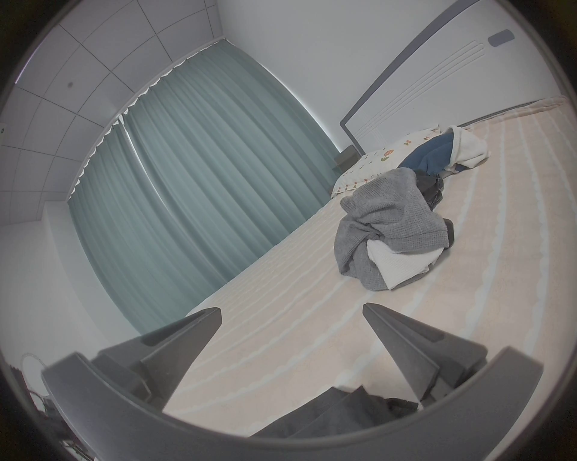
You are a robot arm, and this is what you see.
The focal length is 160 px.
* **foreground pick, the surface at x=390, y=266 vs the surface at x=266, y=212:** surface at x=390, y=266
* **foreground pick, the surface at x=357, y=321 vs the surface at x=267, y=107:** surface at x=357, y=321
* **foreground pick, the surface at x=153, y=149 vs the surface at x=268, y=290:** surface at x=268, y=290
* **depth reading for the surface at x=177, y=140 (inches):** 48.2
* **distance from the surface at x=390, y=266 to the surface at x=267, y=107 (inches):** 69.2
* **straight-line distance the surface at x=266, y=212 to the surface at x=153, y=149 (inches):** 55.9
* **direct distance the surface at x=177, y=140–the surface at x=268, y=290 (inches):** 66.4
